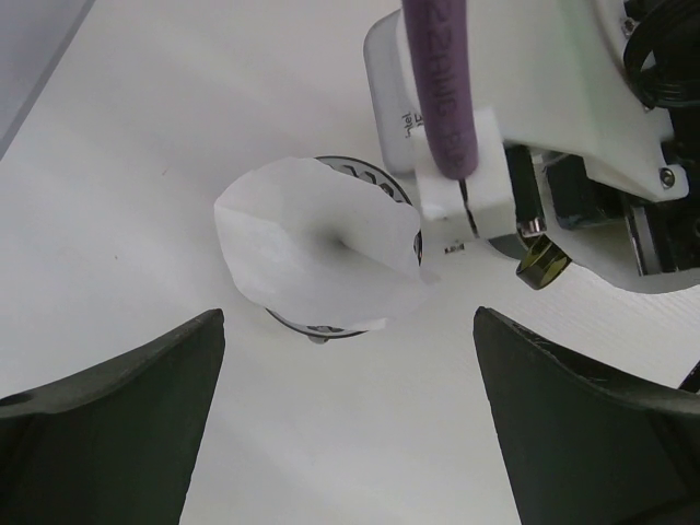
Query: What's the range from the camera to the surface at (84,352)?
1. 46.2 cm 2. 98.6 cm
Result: 1. 46.2 cm
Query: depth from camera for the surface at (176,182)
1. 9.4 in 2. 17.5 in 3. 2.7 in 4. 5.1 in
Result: 2. 17.5 in
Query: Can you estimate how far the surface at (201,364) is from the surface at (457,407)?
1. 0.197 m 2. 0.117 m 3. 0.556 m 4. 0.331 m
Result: 4. 0.331 m
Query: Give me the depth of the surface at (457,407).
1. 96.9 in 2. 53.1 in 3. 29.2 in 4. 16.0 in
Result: 4. 16.0 in
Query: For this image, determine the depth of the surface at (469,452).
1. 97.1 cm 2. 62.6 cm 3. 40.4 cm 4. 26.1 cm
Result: 3. 40.4 cm
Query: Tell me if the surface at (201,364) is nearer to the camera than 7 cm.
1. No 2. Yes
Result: 1. No
